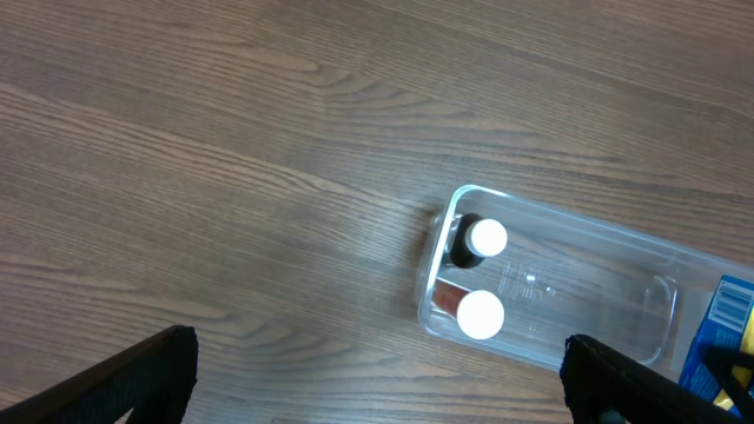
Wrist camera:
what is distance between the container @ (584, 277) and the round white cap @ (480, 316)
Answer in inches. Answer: ~8.8 inches.
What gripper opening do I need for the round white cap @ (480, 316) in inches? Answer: ~1.3 inches.
